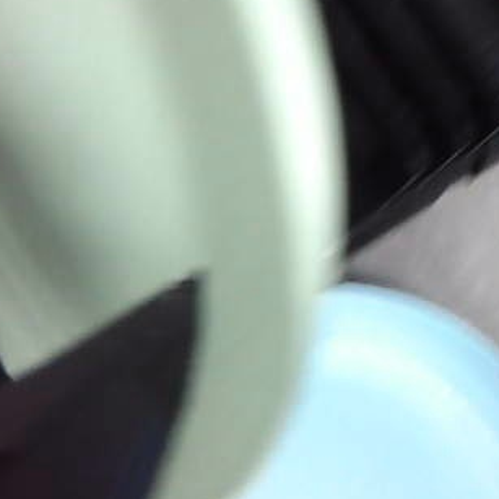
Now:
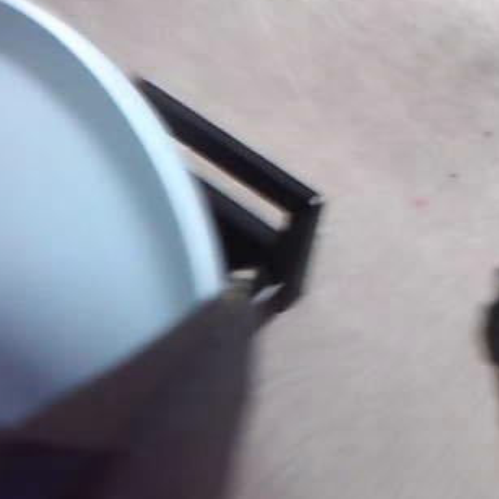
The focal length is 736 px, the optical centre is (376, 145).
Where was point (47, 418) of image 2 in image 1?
on the gripper
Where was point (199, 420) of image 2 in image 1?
on the gripper
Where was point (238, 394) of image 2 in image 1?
on the gripper
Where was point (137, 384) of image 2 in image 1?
on the gripper
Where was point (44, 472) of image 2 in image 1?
on the gripper
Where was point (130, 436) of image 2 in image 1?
on the gripper
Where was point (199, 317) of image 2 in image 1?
on the gripper
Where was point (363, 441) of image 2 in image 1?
out of view
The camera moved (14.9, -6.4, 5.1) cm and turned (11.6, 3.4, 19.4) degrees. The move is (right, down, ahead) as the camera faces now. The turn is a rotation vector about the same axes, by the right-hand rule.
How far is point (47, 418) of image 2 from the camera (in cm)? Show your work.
Same point in image 1: it moves with the camera, so can't triangulate
Depth by eye: about 8.3 cm
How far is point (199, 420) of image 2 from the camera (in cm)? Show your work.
Same point in image 1: it moves with the camera, so can't triangulate
Depth by eye: about 9.7 cm
